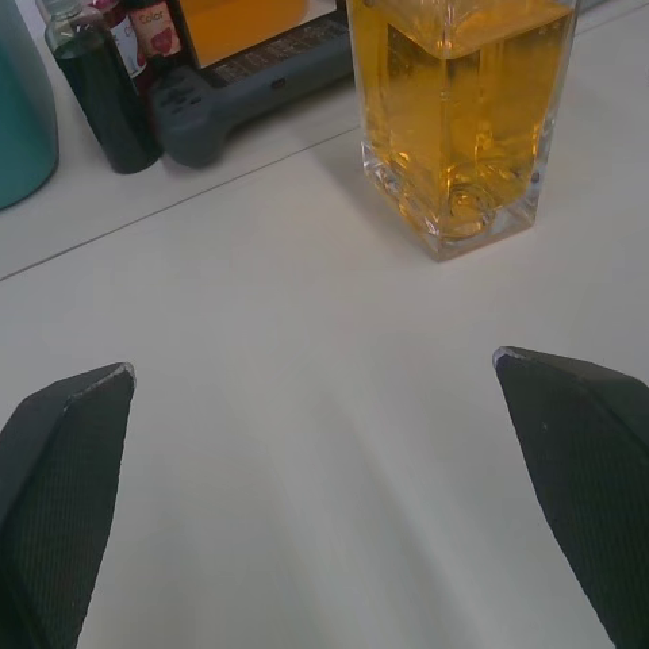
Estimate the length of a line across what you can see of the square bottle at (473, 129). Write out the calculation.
True span: about 8.4 cm
Endpoints: (365, 129), (552, 129)
Apparent span = 552 - 365 = 187 px
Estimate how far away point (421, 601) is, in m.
0.156
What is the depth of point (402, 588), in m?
0.160
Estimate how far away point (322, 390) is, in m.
0.212
